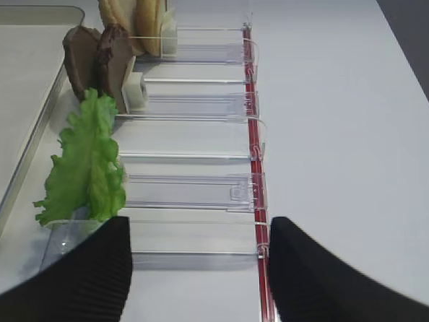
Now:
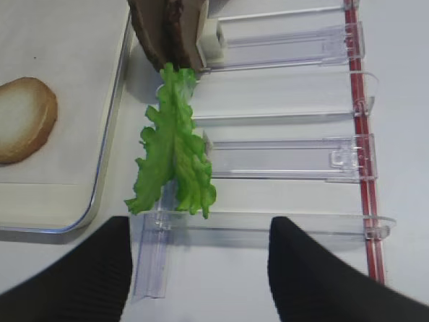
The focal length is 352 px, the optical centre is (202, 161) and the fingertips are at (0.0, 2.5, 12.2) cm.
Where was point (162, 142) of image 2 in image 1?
[79, 146]
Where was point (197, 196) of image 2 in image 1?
[107, 205]
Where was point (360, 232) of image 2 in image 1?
[253, 252]
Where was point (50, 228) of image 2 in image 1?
out of view
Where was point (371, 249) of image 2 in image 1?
[262, 267]
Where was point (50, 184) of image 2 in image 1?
out of view
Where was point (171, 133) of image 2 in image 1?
[89, 149]
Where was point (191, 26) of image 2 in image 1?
[118, 75]
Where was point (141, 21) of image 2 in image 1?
[72, 61]
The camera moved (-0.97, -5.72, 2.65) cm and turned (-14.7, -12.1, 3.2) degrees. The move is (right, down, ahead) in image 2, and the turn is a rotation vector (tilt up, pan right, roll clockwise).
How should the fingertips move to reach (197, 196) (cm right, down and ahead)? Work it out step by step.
Match in image 1: (107, 205)
Lens distortion: small
Without the rotation = (107, 205) rotated by (14.7, 12.1, -3.2) degrees = (184, 117)
Disparity in y = 117 − 196 = -79 px
Pixels from centre = 117 − 161 = -44 px
Depth = (focal length × move down − pixels from centre × move ahead) ÷ disparity = (352 × (-5.72) − (-44) × 2.65) ÷ (-79) = (-2013.44 − (-116.6)) ÷ (-79) = -1896.84 ÷ (-79) = 24.0 cm
Right of the camera = (x − centre x) × depth ÷ focal length = (197 − 202) × 24.0 ÷ 352 = -0.3 cm
Down from the camera = (y − centre y) × depth ÷ focal length = (196 − 161) × 24.0 ÷ 352 = 2.4 cm
Offset = (right, down, depth) − fingertips = (-0.3, 2.4, 24.0) − (0.0, 2.5, 12.2) = (-0.3, -0.1, 11.8) cm
Between the fingers? no
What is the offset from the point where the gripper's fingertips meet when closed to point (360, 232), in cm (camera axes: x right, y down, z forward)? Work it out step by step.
Match in image 1: (253, 252)
Lens distortion: small
Without the rotation = (253, 252) rotated by (14.7, 12.1, -3.2) degrees = (333, 157)
Disparity in y = 157 − 232 = -75 px
Pixels from centre = 157 − 161 = -4 px
Depth = (focal length × move down − pixels from centre × move ahead) ÷ disparity = (352 × (-5.72) − (-4) × 2.65) ÷ (-75) = (-2013.44 − (-10.6)) ÷ (-75) = -2002.84 ÷ (-75) = 26.7 cm
Right of the camera ≈ 11.8 cm
Down from the camera ≈ 5.3 cm
Offset = (right, down, depth) − fingertips = (11.8, 5.3, 26.7) − (0.0, 2.5, 12.2) = (11.8, 2.8, 14.5) cm
Between the fingers? no
